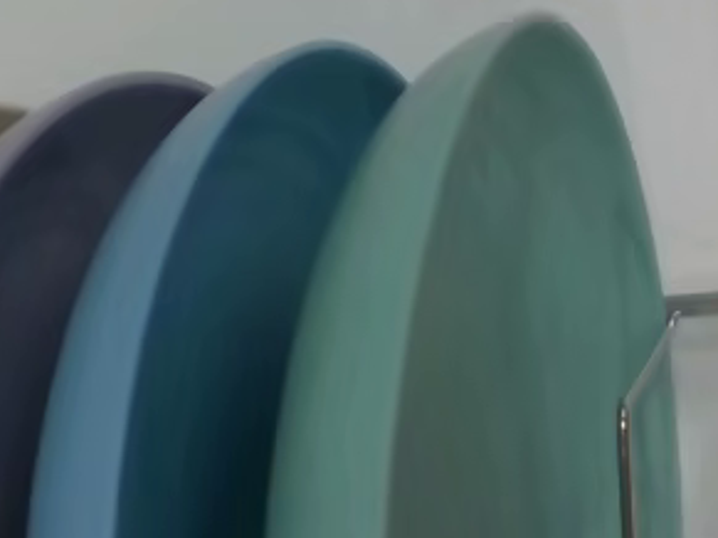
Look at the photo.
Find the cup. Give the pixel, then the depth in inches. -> I don't see any cup in this image.
